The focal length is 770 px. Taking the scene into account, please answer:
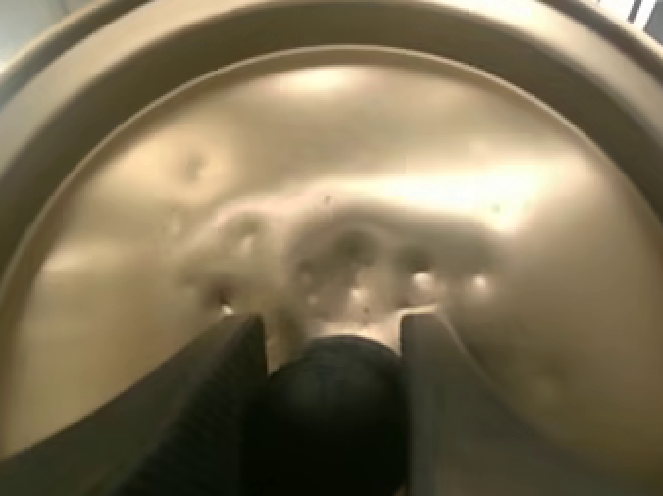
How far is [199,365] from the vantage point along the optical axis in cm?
10.6

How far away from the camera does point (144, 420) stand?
0.298 feet

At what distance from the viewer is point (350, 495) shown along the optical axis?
0.12m

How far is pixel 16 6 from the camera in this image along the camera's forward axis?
6.628ft
